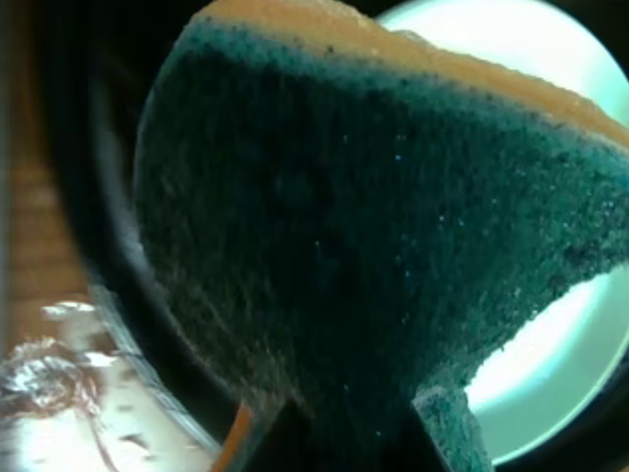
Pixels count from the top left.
How far is pixel (488, 12) from where the picture was taken? Report lengths in cm. Reply in plain English.
The camera's distance to pixel (488, 12) comes out to 24.7 cm.
Tell me whether pixel (32, 196) is closer to the camera than pixel (395, 237).
No
Determine whether pixel (357, 327) is positioned at a distance of less than 4 cm from the camera.
No
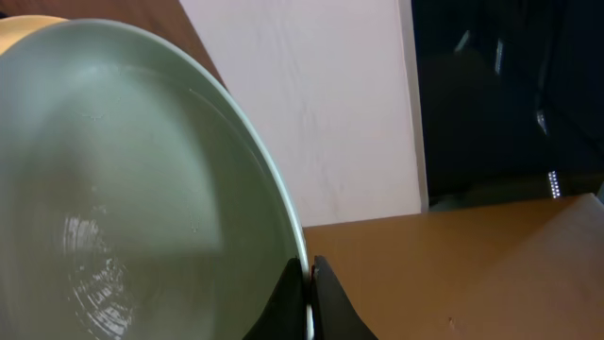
How far is pixel (249, 65) from where the picture was taken? Report lengths in cm. Reply in plain English.
The camera's distance to pixel (249, 65) comes out to 59.2 cm.
Tell me whether pixel (480, 271) is closer to the camera than pixel (112, 159).
No
Determine whether pixel (37, 231) is positioned at a distance of less than 30 cm from the camera.
Yes
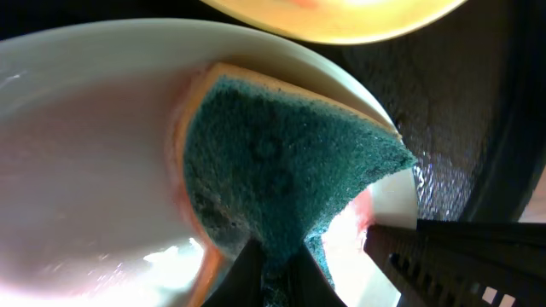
How far is pixel (121, 176) from where the picture was taken? Report lengths in cm. Reply in plain English.
The camera's distance to pixel (121, 176) comes out to 9.3 cm.
Tell me whether pixel (134, 99) is closer to the camera than pixel (406, 287).
Yes
Determine whether pixel (500, 188) is positioned at a distance of less than 10 cm from the camera.
No
